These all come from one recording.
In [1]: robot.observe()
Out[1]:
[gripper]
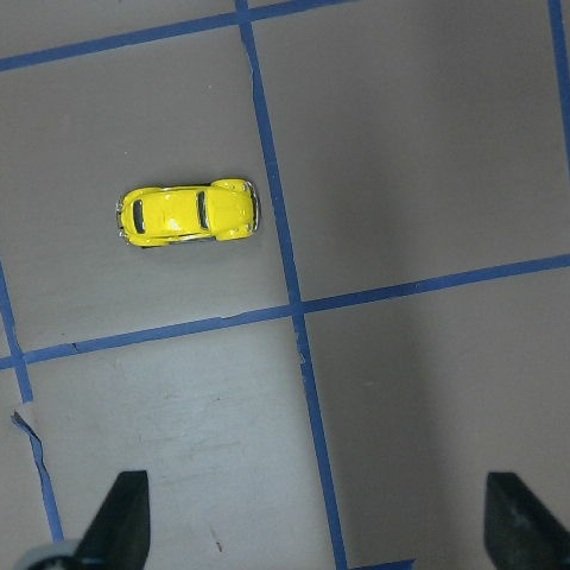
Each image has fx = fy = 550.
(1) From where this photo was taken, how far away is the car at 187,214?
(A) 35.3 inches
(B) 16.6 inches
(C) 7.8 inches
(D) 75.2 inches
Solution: B
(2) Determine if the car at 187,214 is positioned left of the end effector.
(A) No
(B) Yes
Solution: B
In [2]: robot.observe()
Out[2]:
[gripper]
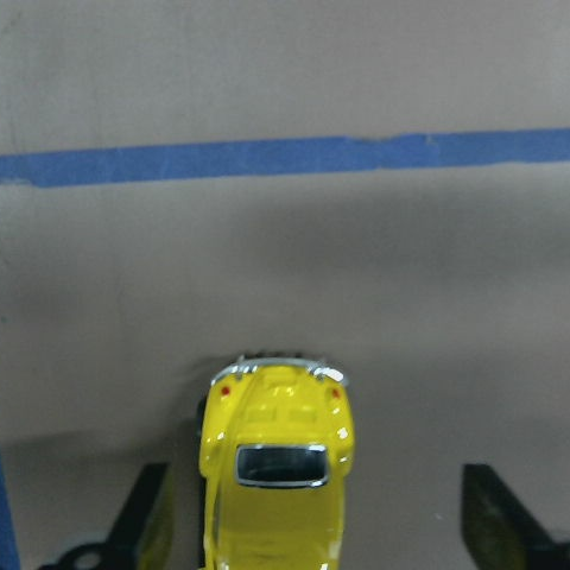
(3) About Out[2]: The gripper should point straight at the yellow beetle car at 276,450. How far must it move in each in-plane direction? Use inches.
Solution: left: 0.4 inches / up: 0.4 inches
